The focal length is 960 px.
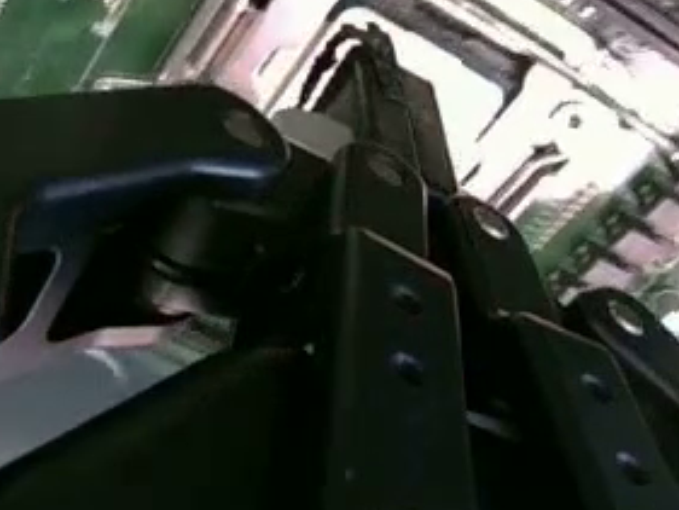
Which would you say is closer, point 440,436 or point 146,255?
point 440,436

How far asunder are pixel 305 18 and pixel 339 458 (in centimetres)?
12.5

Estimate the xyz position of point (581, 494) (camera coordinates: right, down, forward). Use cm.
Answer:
(2.0, 2.0, 8.3)

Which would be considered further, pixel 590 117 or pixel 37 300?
pixel 590 117

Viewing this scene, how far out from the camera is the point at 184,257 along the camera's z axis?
0.110 m

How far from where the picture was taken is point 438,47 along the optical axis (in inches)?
7.33

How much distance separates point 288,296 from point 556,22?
10.8cm

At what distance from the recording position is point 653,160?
0.695ft

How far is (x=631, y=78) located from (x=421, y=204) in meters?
0.097

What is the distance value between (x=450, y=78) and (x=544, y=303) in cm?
8.4

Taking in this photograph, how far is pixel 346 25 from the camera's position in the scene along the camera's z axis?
0.598 ft

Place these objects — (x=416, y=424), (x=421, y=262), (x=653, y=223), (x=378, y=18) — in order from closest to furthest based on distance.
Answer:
(x=416, y=424) → (x=421, y=262) → (x=378, y=18) → (x=653, y=223)

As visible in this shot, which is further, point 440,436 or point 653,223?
point 653,223

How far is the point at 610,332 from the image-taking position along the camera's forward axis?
119 millimetres

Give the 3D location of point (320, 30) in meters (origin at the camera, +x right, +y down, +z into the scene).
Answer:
(-0.004, -0.044, 0.184)

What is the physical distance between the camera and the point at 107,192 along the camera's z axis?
0.096 m

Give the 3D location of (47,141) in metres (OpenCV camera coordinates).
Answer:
(-0.029, -0.011, 0.095)

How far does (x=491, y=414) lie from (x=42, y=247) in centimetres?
4.9

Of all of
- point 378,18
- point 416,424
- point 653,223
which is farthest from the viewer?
point 653,223

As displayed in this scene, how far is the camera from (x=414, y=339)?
90 mm

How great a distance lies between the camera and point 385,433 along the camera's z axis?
0.078 meters

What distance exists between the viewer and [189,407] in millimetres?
81

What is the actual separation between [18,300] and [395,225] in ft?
0.139
